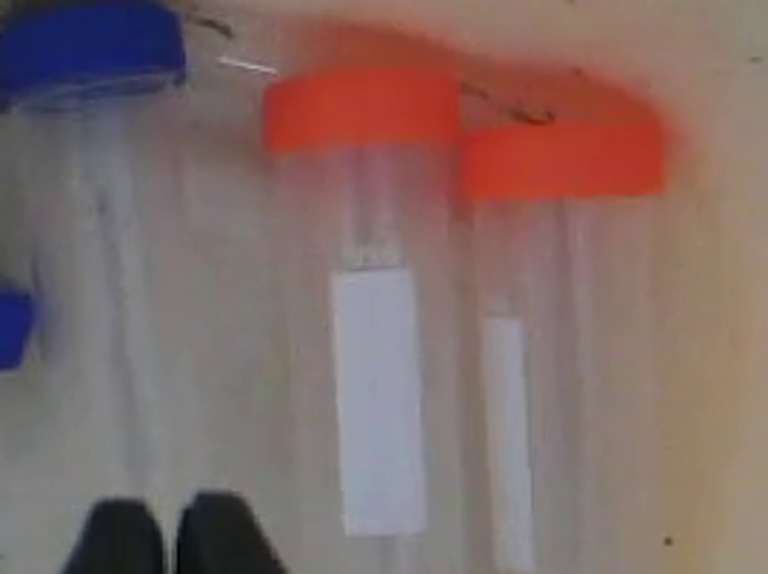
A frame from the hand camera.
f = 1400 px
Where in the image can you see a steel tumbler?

This image doesn't seem to have a steel tumbler in it.

